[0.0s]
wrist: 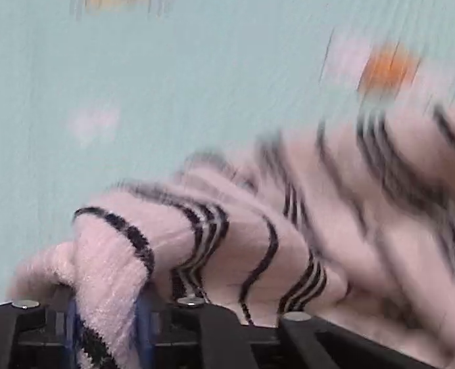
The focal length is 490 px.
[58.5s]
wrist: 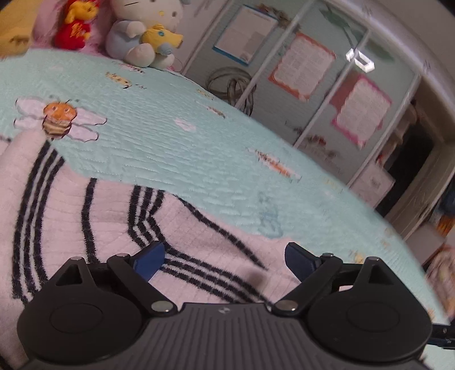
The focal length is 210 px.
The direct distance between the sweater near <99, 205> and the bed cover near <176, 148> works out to 19 centimeters.
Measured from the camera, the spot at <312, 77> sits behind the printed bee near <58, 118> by 148 centimeters.
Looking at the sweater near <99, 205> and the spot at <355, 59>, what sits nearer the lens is the sweater near <99, 205>.
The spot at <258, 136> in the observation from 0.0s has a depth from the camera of 44 centimeters.
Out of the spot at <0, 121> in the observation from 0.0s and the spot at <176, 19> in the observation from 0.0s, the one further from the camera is the spot at <176, 19> in the observation from 0.0s.
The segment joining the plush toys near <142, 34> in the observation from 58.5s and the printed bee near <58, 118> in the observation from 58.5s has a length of 85 centimeters.
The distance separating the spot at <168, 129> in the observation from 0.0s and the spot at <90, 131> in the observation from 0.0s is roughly 7 centimeters.
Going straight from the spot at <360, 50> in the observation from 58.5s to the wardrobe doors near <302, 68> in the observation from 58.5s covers 70 centimeters.
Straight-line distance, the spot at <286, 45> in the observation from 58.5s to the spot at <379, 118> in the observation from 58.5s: 116 centimeters.
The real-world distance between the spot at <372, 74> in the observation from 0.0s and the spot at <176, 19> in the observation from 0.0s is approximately 24 centimeters.
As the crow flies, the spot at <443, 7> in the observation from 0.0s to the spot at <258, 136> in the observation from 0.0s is 37 centimeters.
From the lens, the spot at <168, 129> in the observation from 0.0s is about 45 centimeters away.
